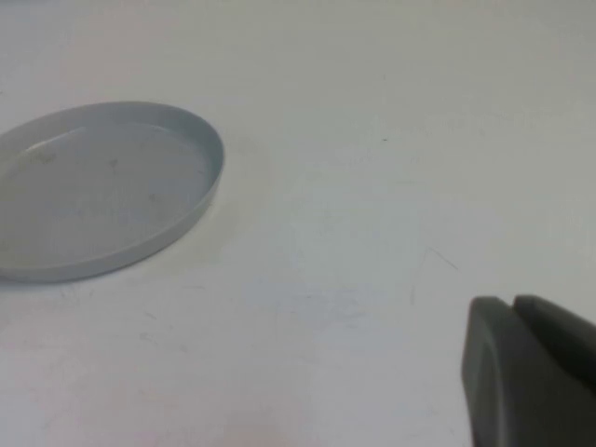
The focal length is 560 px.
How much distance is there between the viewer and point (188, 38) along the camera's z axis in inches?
23.43

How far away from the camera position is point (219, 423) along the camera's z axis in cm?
26.1

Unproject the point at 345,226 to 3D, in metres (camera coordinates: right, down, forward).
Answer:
(0.031, -0.006, 0.358)

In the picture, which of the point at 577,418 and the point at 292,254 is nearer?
the point at 577,418

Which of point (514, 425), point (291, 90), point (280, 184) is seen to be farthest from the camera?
point (291, 90)

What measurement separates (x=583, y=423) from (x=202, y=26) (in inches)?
24.40

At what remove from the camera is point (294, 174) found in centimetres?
40.3

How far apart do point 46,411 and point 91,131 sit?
0.25m

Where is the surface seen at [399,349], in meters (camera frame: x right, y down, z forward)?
(0.052, 0.058, 0.286)

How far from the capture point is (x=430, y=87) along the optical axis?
490 millimetres

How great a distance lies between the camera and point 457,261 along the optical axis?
0.33m

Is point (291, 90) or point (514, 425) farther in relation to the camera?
point (291, 90)

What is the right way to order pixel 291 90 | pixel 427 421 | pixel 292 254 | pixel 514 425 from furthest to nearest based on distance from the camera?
1. pixel 291 90
2. pixel 292 254
3. pixel 427 421
4. pixel 514 425

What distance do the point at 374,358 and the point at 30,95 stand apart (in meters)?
0.41

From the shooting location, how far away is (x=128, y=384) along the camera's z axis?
0.28 meters

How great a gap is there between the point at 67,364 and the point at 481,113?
1.152 feet

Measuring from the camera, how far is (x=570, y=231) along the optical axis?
1.128 feet

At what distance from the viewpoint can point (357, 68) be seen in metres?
0.53

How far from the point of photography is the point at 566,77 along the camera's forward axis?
1.603 ft

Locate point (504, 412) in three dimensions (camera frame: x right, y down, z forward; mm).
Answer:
(29, 25, 79)

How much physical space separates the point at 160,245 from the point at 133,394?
0.336 ft

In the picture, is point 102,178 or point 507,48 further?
point 507,48

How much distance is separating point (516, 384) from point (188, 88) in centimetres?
47.6
